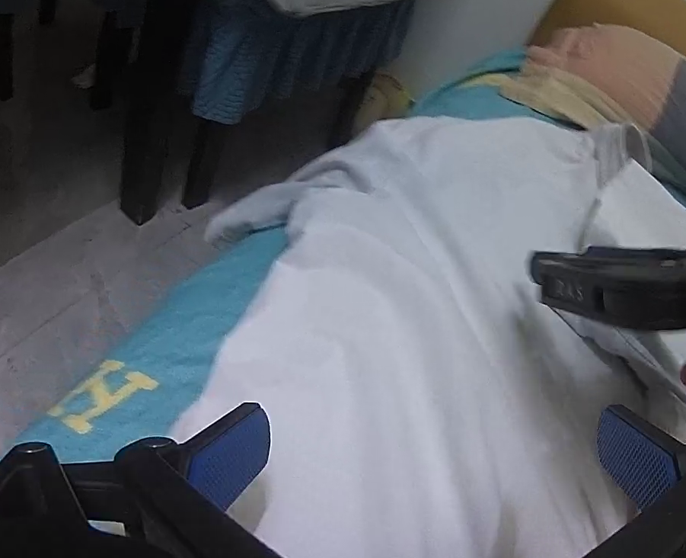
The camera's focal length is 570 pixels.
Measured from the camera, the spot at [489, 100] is 559 millimetres away.
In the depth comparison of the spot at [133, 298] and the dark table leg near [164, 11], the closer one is the dark table leg near [164, 11].
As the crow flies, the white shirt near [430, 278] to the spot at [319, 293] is 65 millimetres.
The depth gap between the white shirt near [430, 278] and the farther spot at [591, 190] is 123 millimetres.
